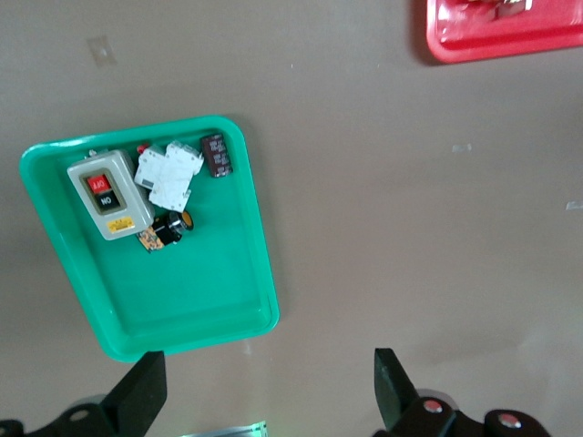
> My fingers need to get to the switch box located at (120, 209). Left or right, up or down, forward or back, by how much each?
196mm to the left, 55mm up and 257mm forward.
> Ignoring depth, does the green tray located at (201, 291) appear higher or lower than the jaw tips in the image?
Higher.
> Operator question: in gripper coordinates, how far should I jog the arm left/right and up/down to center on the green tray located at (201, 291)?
130mm to the left and 74mm down.
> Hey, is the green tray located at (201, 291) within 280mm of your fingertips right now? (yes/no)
No.
